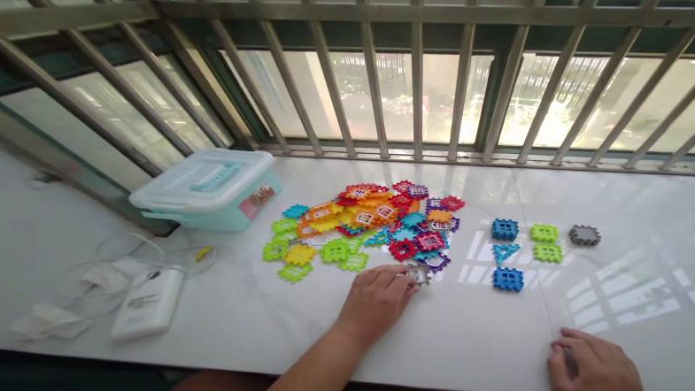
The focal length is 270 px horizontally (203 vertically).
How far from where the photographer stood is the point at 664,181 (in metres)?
0.574

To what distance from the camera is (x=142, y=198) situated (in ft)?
2.086

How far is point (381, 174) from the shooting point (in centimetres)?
88.4

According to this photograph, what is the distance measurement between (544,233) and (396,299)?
36.7cm

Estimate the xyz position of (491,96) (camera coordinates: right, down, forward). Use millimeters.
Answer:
(355, -328, 645)

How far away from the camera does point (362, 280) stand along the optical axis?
17.08 inches

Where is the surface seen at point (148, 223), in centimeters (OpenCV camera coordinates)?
(-40.8, 8.5, 72.4)

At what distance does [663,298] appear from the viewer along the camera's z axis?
721mm

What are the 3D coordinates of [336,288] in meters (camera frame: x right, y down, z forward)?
(-0.018, 0.224, 0.504)

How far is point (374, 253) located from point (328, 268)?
0.309 feet

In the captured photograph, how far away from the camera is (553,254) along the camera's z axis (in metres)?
0.447

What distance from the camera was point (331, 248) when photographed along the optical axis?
0.576 meters

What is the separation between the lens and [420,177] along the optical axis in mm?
853

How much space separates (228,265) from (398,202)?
0.384 m

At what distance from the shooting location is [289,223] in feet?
2.214

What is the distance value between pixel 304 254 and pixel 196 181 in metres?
0.303
